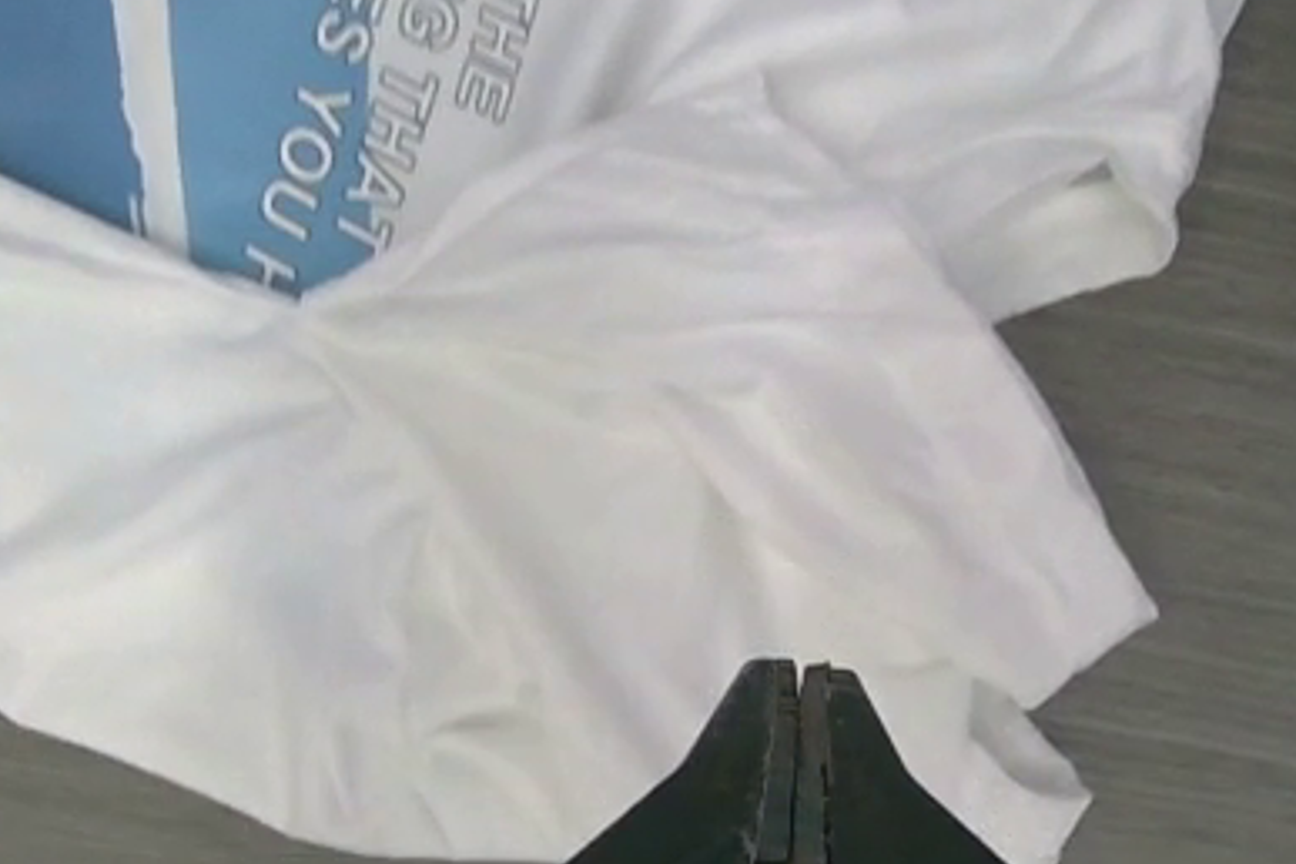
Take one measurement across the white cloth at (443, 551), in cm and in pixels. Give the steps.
Real size ≈ 13.7 cm
Edges: (435, 851), (454, 204)
Size in pixels = √((454 - 435)² + (851 - 204)²) = 647 px
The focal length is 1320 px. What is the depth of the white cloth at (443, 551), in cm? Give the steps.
Depth = focal length × real size / size in pixels = 1320 × 13.7 / 647 = 28.0 cm
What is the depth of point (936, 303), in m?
0.262
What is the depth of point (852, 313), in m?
0.266
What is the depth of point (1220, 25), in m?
0.277
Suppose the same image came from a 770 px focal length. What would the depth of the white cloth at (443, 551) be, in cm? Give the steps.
Depth = focal length × real size / size in pixels = 770 × 13.7 / 647 = 16.3 cm
